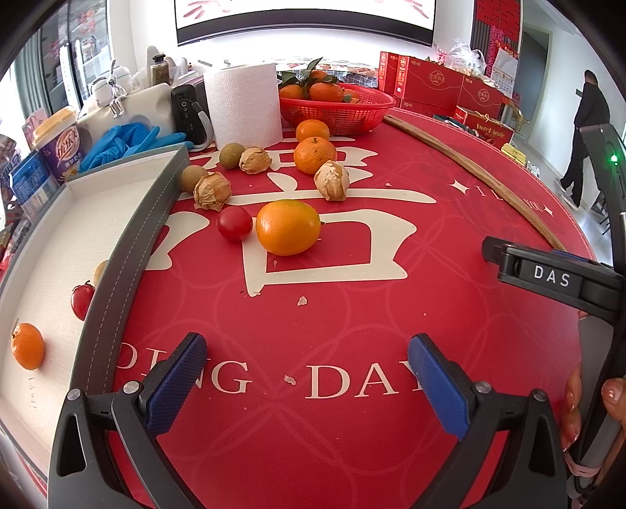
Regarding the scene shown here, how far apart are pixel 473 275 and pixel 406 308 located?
65mm

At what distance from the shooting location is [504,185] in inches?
8.30

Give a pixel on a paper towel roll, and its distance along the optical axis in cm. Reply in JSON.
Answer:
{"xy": [245, 104], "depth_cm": 19.5}

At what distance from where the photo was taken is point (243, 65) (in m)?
0.194

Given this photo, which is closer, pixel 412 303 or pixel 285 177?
pixel 412 303

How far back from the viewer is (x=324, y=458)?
0.080 meters

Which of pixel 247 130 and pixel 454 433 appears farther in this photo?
pixel 247 130

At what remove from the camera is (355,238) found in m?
0.158

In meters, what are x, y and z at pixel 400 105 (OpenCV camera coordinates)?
(0.542, -0.939, 1.092)

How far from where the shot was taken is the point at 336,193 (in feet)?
0.555

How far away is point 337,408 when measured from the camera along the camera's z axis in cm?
9.5

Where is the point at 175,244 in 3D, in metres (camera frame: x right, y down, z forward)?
(-0.096, -0.017, 0.155)

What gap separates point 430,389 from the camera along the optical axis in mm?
80

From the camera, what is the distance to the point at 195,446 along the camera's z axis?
7.9 centimetres

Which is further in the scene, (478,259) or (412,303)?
(478,259)

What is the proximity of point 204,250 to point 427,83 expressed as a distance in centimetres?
152.9

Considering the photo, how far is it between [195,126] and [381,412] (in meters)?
0.328

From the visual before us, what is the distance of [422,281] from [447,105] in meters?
1.577

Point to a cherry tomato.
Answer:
[81, 300]
